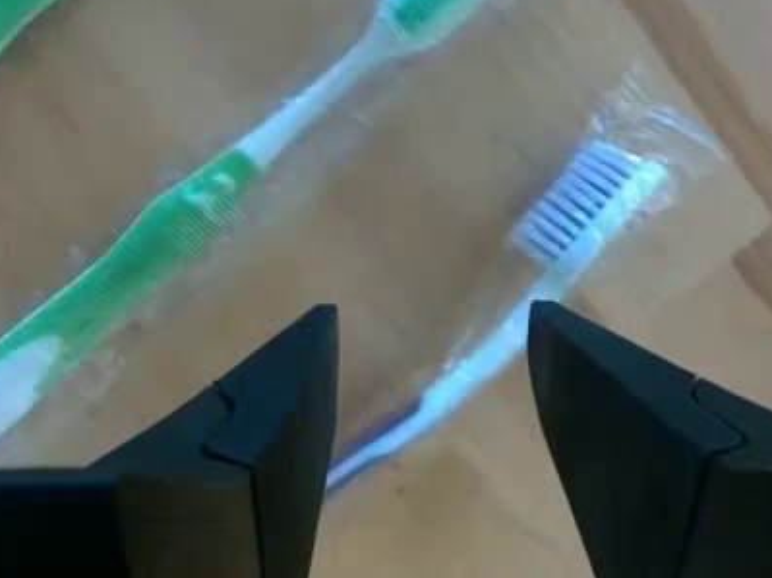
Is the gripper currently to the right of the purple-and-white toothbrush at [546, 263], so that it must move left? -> no
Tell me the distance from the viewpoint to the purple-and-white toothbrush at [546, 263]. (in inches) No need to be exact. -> 5
